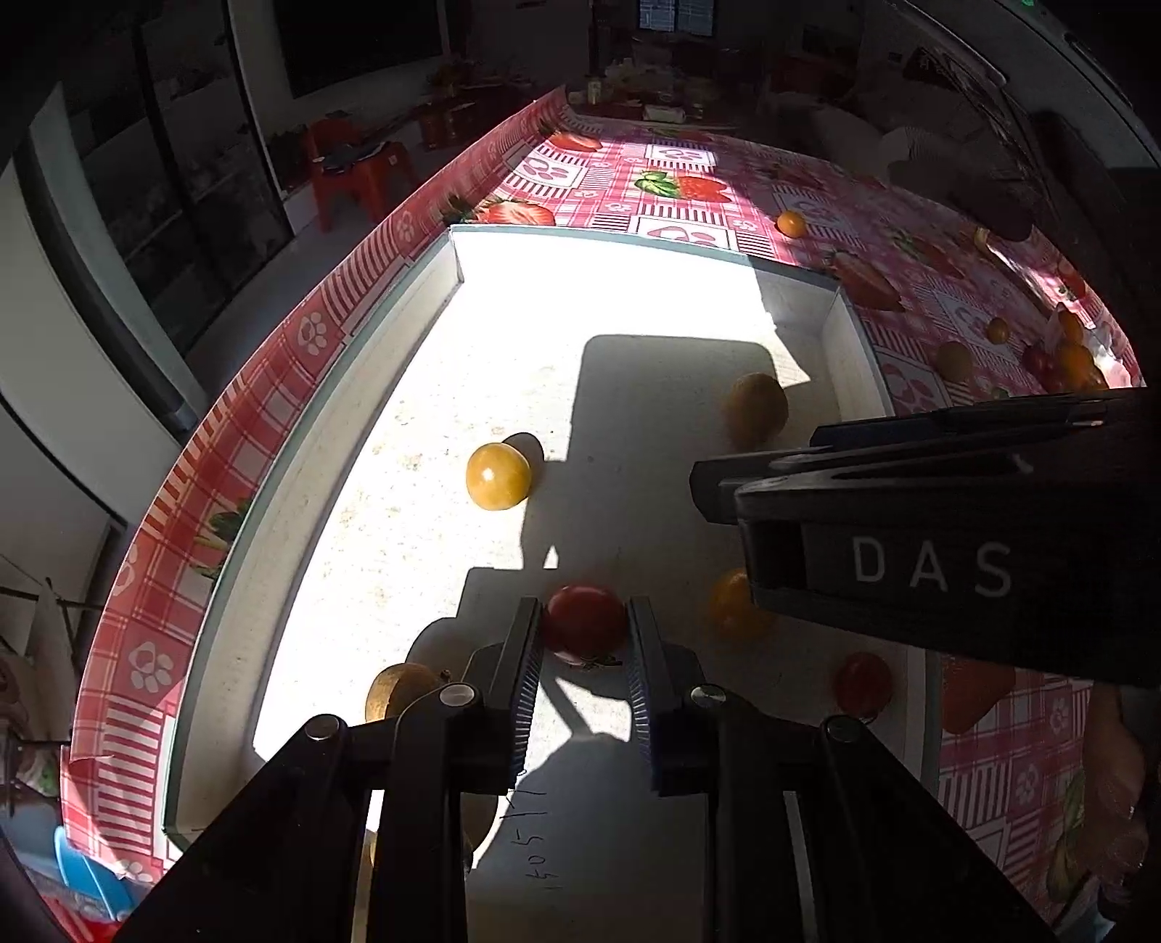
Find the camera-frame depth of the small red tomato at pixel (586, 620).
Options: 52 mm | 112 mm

112 mm

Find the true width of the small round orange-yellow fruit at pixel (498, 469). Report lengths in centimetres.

2.1 cm

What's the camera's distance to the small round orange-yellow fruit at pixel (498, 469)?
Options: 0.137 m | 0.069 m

0.137 m

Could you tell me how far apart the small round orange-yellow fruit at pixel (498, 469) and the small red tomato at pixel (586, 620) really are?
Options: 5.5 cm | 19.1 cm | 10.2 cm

5.5 cm

